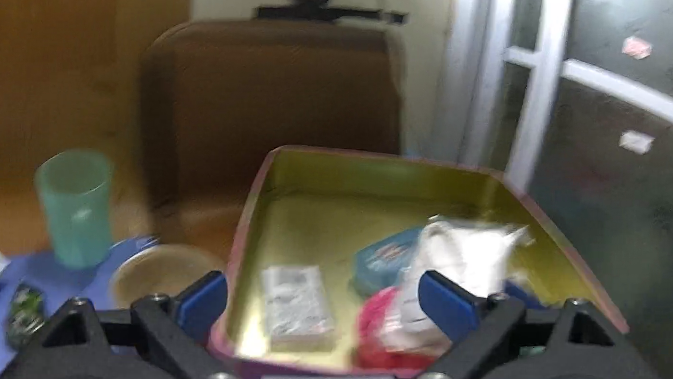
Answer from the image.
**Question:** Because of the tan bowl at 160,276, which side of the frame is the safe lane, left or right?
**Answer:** right

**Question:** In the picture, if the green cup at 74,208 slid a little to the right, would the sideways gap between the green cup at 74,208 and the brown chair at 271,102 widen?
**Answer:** no

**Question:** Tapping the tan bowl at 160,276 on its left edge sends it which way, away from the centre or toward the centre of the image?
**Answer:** toward the centre

